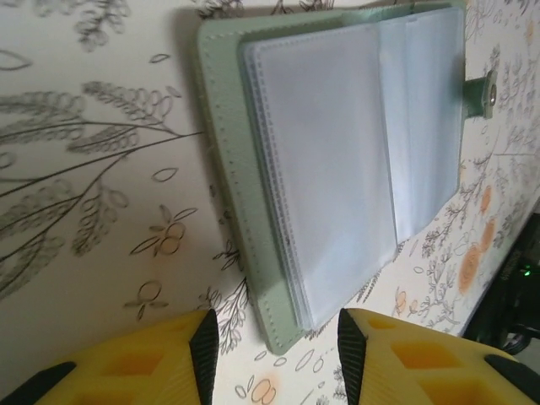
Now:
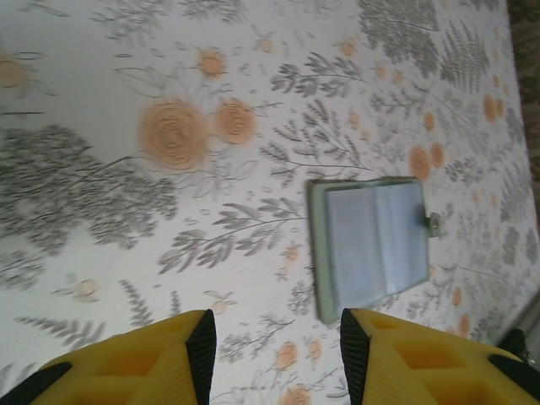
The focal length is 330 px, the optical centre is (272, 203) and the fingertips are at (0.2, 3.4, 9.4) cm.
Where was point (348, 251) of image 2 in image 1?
[318, 191]
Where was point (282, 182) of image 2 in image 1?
[79, 27]
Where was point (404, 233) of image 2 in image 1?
[434, 117]
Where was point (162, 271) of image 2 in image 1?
out of view
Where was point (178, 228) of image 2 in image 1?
out of view
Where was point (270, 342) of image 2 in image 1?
out of view
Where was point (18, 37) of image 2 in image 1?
out of view
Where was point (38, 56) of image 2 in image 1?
out of view
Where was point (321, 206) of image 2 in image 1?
[234, 92]
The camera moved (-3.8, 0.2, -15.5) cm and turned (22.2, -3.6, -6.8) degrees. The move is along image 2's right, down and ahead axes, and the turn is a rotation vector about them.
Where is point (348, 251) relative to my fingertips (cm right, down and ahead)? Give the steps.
Same point in image 1: (318, 191)
Lens distortion: small
Without the rotation = (318, 191) rotated by (-22.2, 3.6, 6.8) degrees = (337, 332)
Parallax in y = 332 - 251 = 81 px
Pixels from centre = 332 - 203 = 129 px
Depth = (focal length * move down - pixels from centre * move ahead) / parallax = (330 * 0.2 - 129 * (-15.5)) / 81 = (66 - (-1999.5)) / 81 = 2065.5 / 81 = 25.5 cm
Right of the camera = (x - centre x) * depth / focal length = (348 - 272) * 25.5 / 330 = 5.9 cm
Down from the camera = (y - centre y) * depth / focal length = (251 - 203) * 25.5 / 330 = 3.7 cm
From the fingertips = (right, down, depth) - fingertips = (5.9, 3.7, 25.5) - (0.2, 3.4, 9.4) = (5.7, 0.3, 16.1) cm
If I closed now, would that point be between the fingertips? no
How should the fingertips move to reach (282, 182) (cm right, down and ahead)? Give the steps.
Same point in image 1: (79, 27)
Lens distortion: small
Without the rotation = (79, 27) rotated by (-22.2, 3.6, 6.8) degrees = (139, 155)
Parallax in x = 139 - 282 = -143 px
Pixels from centre = 139 - 272 = -133 px
Depth = (focal length * move right - pixels from centre * move ahead) / parallax = (330 * (-3.8) - (-133) * (-15.5)) / (-143) = (-1254 - 2061.5) / (-143) = -3315.5 / (-143) = 23.2 cm
Right of the camera = (x - centre x) * depth / focal length = (282 - 272) * 23.2 / 330 = 0.7 cm
Down from the camera = (y - centre y) * depth / focal length = (182 - 203) * 23.2 / 330 = -1.5 cm
From the fingertips = (right, down, depth) - fingertips = (0.7, -1.5, 23.2) - (0.2, 3.4, 9.4) = (0.5, -4.9, 13.8) cm
If I closed now, would that point be between the fingertips? no
